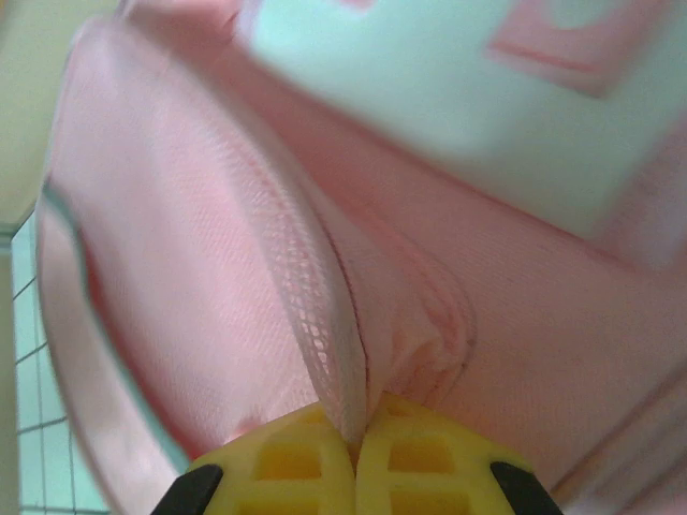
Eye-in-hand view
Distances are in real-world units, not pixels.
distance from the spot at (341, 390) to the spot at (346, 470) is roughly 1.7 centimetres
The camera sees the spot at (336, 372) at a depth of 7.8 centimetres.
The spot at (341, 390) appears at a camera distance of 7.7 centimetres.
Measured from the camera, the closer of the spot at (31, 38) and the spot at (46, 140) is the spot at (31, 38).
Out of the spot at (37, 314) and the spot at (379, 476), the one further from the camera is the spot at (37, 314).
